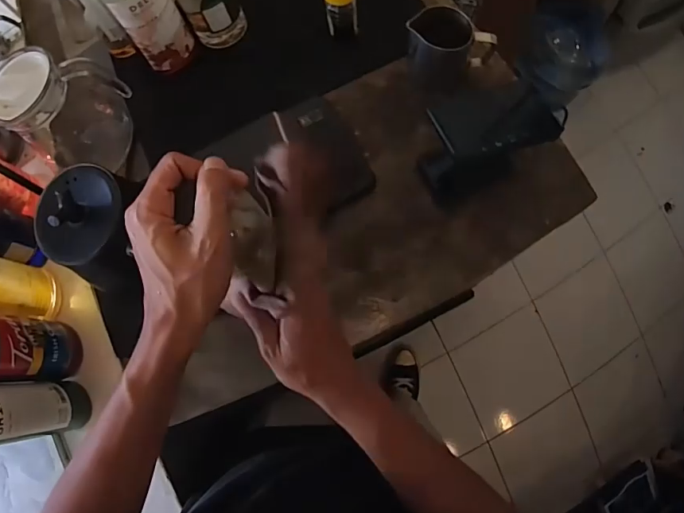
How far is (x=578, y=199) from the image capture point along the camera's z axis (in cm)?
55.5

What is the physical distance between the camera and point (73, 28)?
656 millimetres

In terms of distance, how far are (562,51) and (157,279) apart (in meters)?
1.24

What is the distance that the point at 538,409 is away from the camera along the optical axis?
1239 millimetres

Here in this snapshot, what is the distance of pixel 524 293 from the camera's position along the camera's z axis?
129.9cm

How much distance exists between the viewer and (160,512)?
494 millimetres

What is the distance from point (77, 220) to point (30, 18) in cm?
55.3

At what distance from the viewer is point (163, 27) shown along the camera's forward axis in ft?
1.69

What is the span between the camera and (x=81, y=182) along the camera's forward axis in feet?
1.33

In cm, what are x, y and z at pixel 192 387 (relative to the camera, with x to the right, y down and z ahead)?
(-17.3, 16.0, 55.3)

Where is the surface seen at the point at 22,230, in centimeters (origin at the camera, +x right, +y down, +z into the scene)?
(-37.8, -2.7, 49.2)

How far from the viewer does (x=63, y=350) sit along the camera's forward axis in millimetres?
485

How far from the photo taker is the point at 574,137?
137.7 centimetres

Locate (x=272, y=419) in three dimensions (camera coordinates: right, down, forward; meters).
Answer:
(-0.086, 0.219, 0.626)

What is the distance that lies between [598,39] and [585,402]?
96.8cm
